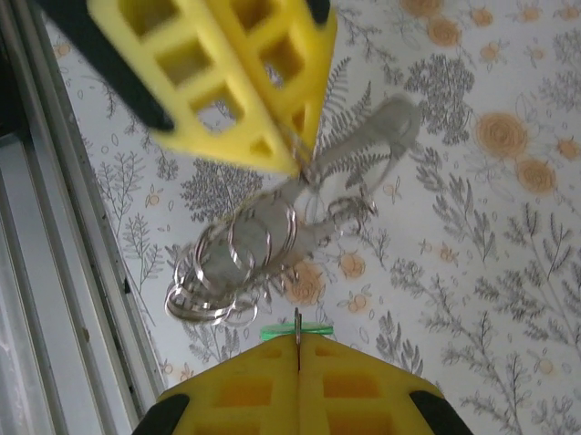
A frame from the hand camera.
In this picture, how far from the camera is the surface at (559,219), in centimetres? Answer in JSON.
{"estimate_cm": 26.3}
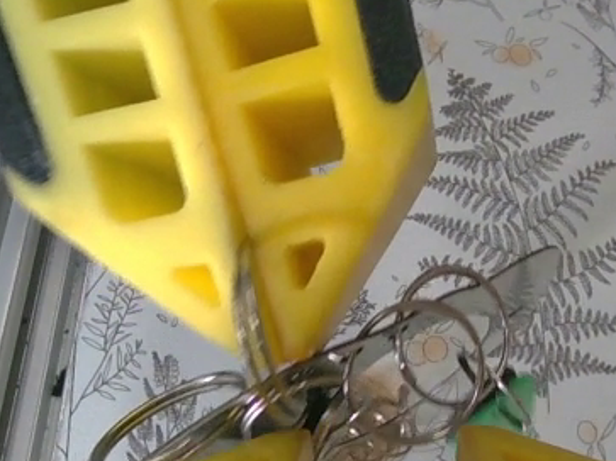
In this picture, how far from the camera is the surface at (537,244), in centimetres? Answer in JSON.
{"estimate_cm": 28.1}
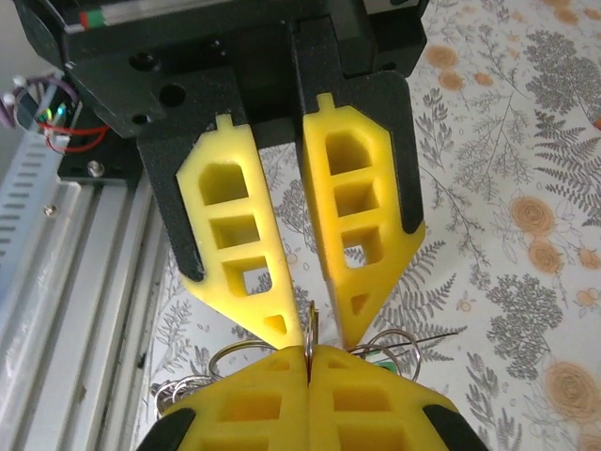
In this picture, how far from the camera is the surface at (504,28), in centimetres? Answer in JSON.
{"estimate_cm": 45.8}
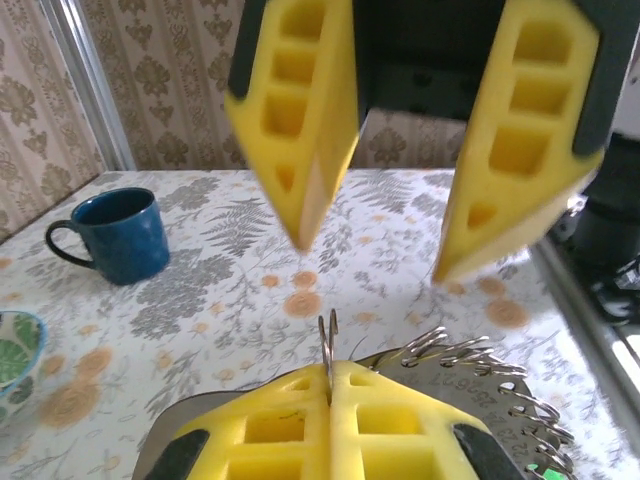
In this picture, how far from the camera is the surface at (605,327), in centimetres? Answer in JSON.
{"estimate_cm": 35.8}
